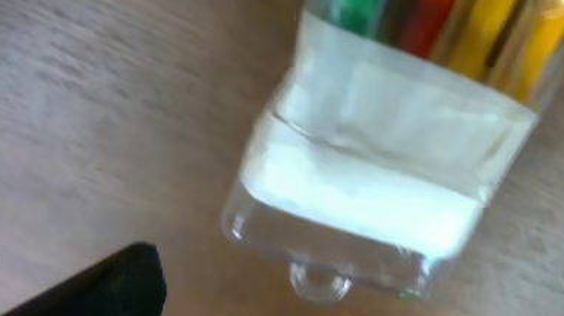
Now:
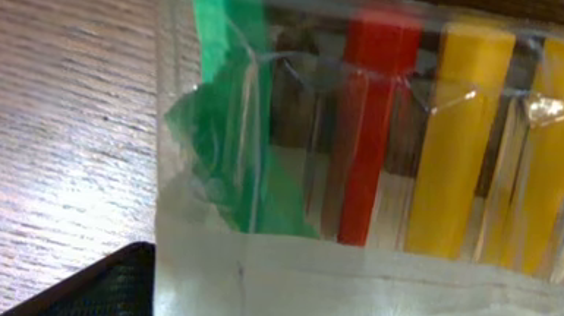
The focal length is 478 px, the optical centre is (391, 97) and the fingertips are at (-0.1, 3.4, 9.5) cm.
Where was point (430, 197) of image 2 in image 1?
[469, 40]
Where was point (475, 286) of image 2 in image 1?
[484, 100]
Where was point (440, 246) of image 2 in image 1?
[468, 71]
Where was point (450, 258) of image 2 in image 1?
[473, 80]
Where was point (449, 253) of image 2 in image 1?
[473, 77]
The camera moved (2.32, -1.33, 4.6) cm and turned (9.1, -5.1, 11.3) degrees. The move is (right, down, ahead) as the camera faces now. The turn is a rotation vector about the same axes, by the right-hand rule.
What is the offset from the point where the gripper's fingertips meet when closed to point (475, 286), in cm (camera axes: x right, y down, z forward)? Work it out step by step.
In image 1: (484, 100)
Lens distortion: small
Without the rotation = (484, 100) rotated by (-9.1, 5.1, -11.3) degrees = (536, 154)
Disparity in y = 154 - 286 = -132 px
Pixels from centre = 154 - 97 = 57 px
Depth = (focal length * move down - pixels from centre * move ahead) / disparity = (478 * (-1.33) - 57 * 4.6) / (-132) = (-635.74 - 262.2) / (-132) = -897.94 / (-132) = 6.8 cm
Right of the camera = (x - centre x) * depth / focal length = (475 - 391) * 6.8 / 478 = 1.2 cm
Down from the camera = (y - centre y) * depth / focal length = (286 - 97) * 6.8 / 478 = 2.7 cm
Offset = (right, down, depth) - fingertips = (1.2, 2.7, 6.8) - (-0.1, 3.4, 9.5) = (1.3, -0.7, -2.7) cm
Would closing now pinch that exact spot? no
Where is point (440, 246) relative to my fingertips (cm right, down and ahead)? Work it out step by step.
In image 1: (468, 71)
Lens distortion: small
Without the rotation = (468, 71) rotated by (-9.1, 5.1, -11.3) degrees = (513, 128)
Disparity in y = 128 - 246 = -118 px
Pixels from centre = 128 - 97 = 31 px
Depth = (focal length * move down - pixels from centre * move ahead) / disparity = (478 * (-1.33) - 31 * 4.6) / (-118) = (-635.74 - 142.6) / (-118) = -778.34 / (-118) = 6.6 cm
Right of the camera = (x - centre x) * depth / focal length = (440 - 391) * 6.6 / 478 = 0.7 cm
Down from the camera = (y - centre y) * depth / focal length = (246 - 97) * 6.6 / 478 = 2.1 cm
Offset = (right, down, depth) - fingertips = (0.7, 2.1, 6.6) - (-0.1, 3.4, 9.5) = (0.8, -1.3, -2.9) cm
Would closing now pinch that exact spot? no
